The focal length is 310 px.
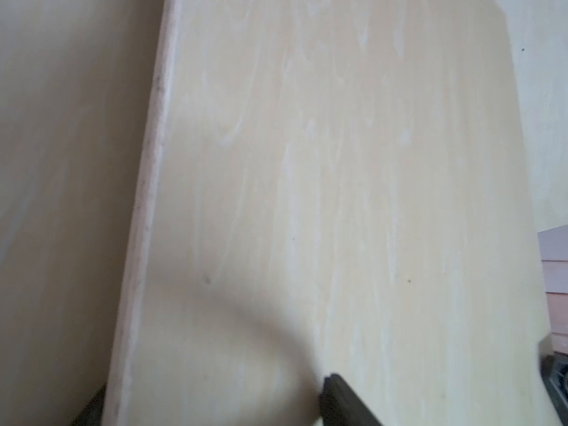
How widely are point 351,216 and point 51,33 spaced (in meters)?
0.114

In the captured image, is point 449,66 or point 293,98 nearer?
point 293,98

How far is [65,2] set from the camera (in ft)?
0.282

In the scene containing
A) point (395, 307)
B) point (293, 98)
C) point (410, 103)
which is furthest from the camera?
point (410, 103)

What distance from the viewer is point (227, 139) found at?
0.086 meters

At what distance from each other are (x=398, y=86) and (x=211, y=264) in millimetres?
125

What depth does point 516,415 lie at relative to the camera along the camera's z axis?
205mm

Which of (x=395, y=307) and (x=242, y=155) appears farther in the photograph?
(x=395, y=307)

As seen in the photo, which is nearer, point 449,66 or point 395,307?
point 395,307

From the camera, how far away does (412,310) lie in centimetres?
14.6

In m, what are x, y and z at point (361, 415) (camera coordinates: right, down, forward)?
(0.018, 0.045, 0.080)

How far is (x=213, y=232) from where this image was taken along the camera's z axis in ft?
0.274

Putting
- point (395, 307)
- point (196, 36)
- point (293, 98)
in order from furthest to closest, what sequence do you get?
point (395, 307), point (293, 98), point (196, 36)

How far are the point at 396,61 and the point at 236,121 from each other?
0.352 feet

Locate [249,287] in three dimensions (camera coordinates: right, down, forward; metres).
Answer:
(-0.011, 0.020, 0.091)

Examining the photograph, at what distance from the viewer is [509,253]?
0.238m

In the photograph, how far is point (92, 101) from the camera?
0.288 feet

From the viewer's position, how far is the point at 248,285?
0.298 ft

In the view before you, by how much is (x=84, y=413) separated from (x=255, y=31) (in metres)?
0.110

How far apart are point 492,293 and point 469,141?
0.085 metres

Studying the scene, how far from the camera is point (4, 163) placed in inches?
2.83

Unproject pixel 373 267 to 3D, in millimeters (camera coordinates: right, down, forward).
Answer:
(33, 20, 128)

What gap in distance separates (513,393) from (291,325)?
0.583 feet
